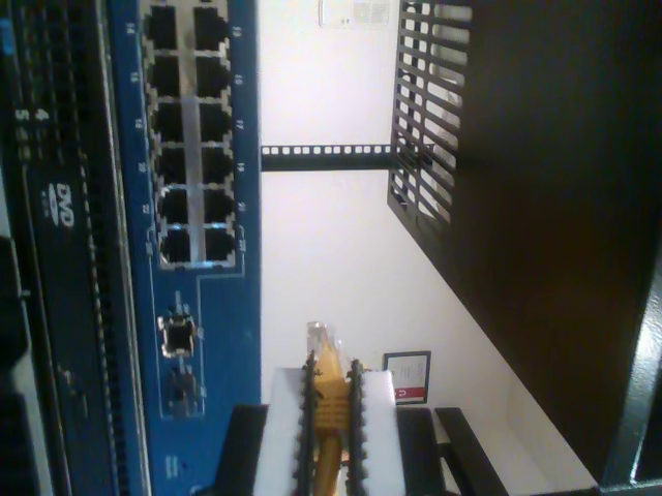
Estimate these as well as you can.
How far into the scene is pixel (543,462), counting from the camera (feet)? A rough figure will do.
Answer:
10
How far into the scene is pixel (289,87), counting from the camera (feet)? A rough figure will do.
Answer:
7
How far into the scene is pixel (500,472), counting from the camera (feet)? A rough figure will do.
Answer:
10
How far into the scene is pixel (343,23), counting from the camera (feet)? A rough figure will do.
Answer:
7
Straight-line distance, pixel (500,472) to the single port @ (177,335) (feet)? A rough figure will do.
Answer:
10
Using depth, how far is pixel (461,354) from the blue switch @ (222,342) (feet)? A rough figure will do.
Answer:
9
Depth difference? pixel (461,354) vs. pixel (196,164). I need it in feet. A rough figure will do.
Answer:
9
